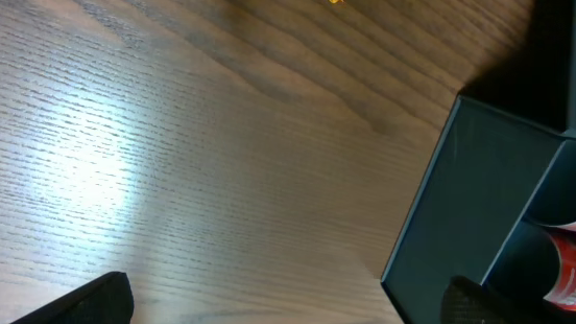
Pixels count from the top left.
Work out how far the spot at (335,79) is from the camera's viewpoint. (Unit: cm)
21.6 cm
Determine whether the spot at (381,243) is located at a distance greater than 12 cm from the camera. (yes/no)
yes
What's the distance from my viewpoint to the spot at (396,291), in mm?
292 mm
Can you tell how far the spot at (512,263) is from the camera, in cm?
26.2 cm
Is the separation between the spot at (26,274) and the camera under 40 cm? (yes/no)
yes
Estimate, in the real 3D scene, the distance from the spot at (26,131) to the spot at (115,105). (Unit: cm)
5.1 cm
